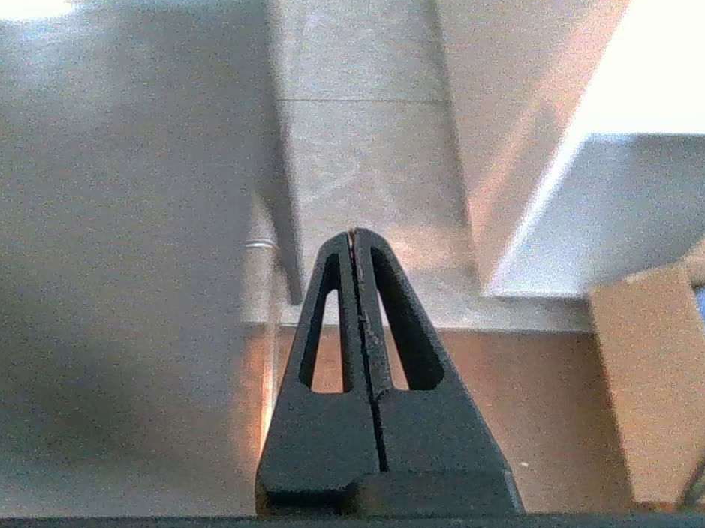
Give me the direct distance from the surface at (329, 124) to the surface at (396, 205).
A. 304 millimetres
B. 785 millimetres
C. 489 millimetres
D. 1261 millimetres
A.
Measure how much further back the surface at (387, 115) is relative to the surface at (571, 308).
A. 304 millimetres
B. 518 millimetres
A.
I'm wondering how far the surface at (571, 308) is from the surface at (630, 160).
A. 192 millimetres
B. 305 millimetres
B.
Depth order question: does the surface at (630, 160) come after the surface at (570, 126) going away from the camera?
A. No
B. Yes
B.
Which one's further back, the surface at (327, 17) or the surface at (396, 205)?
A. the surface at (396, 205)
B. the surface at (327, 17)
B.
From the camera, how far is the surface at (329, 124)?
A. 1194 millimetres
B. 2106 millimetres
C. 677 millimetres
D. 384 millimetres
A.
